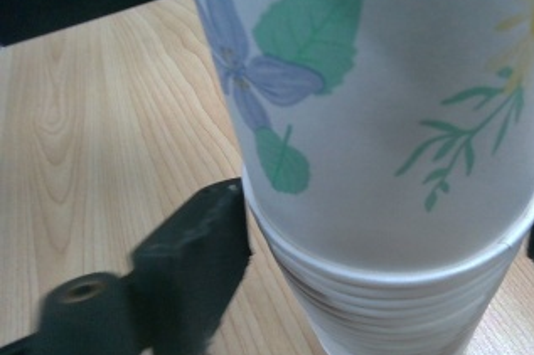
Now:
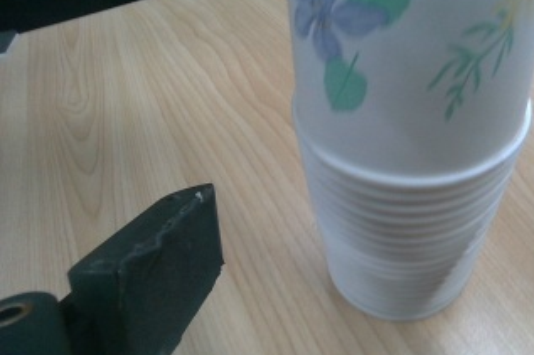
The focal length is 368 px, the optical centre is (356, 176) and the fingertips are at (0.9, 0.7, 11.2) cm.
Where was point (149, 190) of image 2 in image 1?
[122, 223]
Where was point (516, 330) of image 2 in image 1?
out of view
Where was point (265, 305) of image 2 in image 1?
out of view
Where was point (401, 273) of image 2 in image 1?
[388, 354]
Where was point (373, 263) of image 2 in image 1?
[353, 342]
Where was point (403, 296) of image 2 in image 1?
out of view
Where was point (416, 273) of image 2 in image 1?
[407, 353]
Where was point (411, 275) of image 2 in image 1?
out of view
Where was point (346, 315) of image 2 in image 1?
out of view
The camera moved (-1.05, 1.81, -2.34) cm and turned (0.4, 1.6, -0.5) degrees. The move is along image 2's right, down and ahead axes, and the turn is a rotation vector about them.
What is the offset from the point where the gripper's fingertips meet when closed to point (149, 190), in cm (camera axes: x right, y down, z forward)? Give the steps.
Match in image 1: (122, 223)
Lens distortion: small
With the camera's turn undone = (122, 223) rotated by (-0.4, -1.6, 0.5) degrees = (107, 224)
Parallax in x = 107 − 149 = -42 px
Pixels from centre = 107 − 356 = -249 px
Depth = (focal length × move right − pixels from centre × move ahead) ÷ parallax = (368 × (-1.05) − (-249) × (-2.34)) ÷ (-42) = (-386.4 − 582.66) ÷ (-42) = -969.06 ÷ (-42) = 23.1 cm
Right of the camera = (x − centre x) × depth ÷ focal length = (149 − 356) × 23.1 ÷ 368 = -13.0 cm
Down from the camera = (y − centre y) × depth ÷ focal length = (190 − 176) × 23.1 ÷ 368 = 0.9 cm
Offset = (right, down, depth) − fingertips = (-13.0, 0.9, 23.1) − (0.9, 0.7, 11.2) = (-13.9, 0.2, 11.9) cm
Would the fingertips close on that exact spot? no
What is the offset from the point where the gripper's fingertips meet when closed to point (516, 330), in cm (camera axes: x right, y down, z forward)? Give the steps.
Match in image 1: out of view, so can't triangulate
Estimated depth ≈ 15.9 cm
Right of the camera ≈ 7.0 cm
Down from the camera ≈ 6.8 cm
Offset = (right, down, depth) − fingertips = (7.0, 6.8, 15.9) − (0.9, 0.7, 11.2) = (6.1, 6.1, 4.7) cm
Would the fingertips close on that exact spot? no
